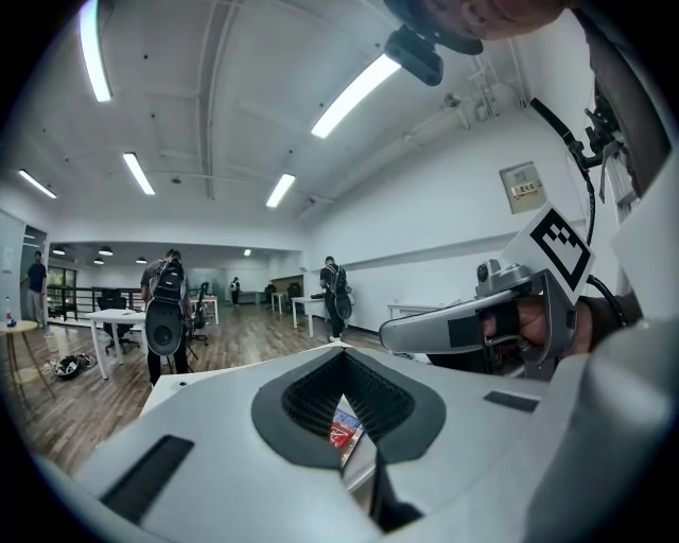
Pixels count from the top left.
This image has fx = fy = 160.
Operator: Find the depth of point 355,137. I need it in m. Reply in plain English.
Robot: About 2.12 m from the camera.
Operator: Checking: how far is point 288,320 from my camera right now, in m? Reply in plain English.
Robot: Approximately 4.29 m.
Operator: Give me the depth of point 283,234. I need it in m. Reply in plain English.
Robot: It's 4.38 m away.
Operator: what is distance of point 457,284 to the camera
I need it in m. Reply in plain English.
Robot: That's 1.84 m.
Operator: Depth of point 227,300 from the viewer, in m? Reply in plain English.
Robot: That's 5.10 m.
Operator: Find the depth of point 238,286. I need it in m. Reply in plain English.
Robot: Maybe 5.24 m.
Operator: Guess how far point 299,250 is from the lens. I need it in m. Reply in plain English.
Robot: Point 299,250 sits about 4.66 m away.
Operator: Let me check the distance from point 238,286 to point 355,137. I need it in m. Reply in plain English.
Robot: Just about 5.79 m.
